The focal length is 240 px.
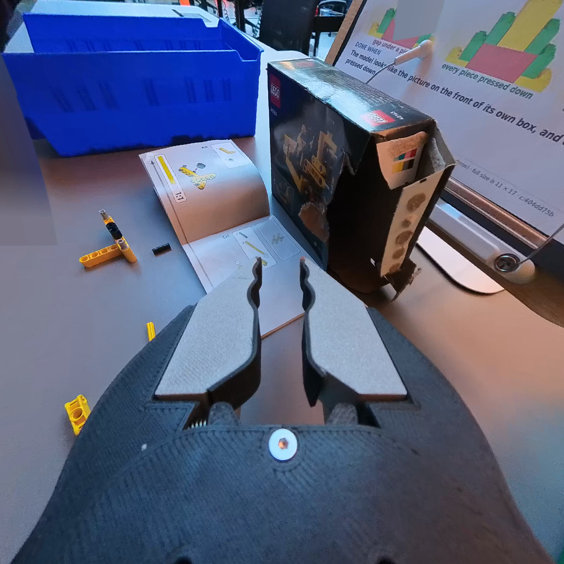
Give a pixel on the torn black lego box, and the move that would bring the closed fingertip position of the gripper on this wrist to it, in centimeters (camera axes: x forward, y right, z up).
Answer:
(345, 164), offset (-0.8, 3.9, 5.8)

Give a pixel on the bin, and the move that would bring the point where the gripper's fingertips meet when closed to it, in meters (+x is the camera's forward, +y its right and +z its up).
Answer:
(131,91), offset (0.124, -0.176, 0.209)

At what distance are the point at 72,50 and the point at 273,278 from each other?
485 mm

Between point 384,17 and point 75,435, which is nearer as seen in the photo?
point 75,435

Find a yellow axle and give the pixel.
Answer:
[150, 331]

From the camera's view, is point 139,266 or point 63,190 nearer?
point 139,266

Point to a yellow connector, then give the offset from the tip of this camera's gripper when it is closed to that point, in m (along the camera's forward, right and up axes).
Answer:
[77, 412], offset (-0.009, -0.124, -0.093)

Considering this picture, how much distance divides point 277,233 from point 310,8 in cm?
135.2

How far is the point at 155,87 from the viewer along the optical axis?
0.283 metres

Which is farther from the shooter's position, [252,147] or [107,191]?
[252,147]

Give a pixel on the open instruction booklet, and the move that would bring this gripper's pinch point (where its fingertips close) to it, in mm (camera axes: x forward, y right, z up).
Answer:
(213, 195), offset (78, -66, 70)

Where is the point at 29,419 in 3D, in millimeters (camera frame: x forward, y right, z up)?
(143, -153, -83)

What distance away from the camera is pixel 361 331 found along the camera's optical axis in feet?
0.273

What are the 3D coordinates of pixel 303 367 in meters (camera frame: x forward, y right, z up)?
(0.085, 0.008, -0.031)

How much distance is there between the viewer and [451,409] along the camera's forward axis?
6.0 centimetres

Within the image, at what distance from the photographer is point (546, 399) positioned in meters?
0.169

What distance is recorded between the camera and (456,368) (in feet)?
0.585

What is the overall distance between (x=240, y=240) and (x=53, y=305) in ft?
0.527

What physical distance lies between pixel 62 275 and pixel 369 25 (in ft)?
1.165

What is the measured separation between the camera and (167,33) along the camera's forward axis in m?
0.386

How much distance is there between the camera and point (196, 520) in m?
0.040

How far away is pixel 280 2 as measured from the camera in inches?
44.81

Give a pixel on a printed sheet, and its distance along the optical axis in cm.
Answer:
[473, 91], 16.7 cm
